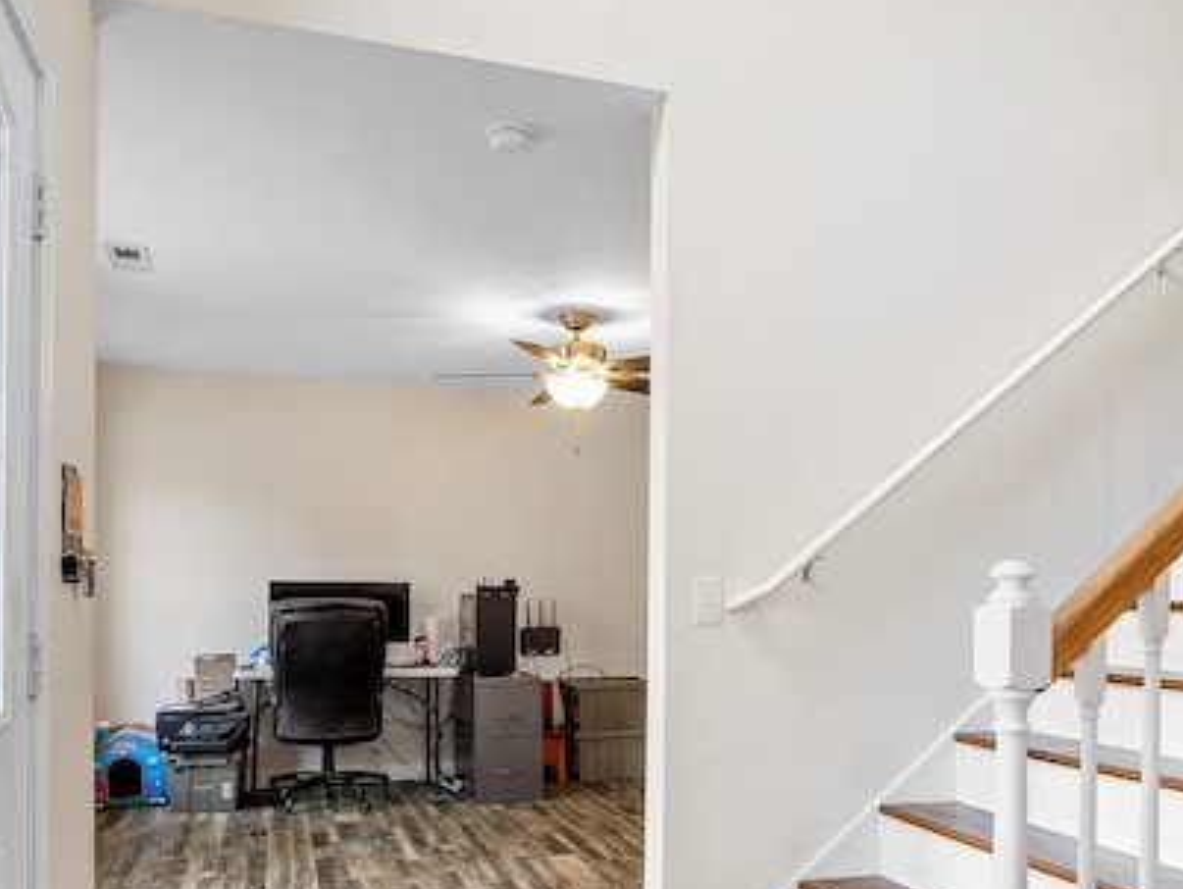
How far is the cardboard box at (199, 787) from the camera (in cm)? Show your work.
Opposite edges: (168, 784), (240, 784)
Physical span ≈ 37.7 cm
Apparent span = 240 - 168 = 72 px
Focal length ≈ 930 px
Depth = focal length × physical span / apparent span = 930 × 37.7 / 72 = 487.0 cm
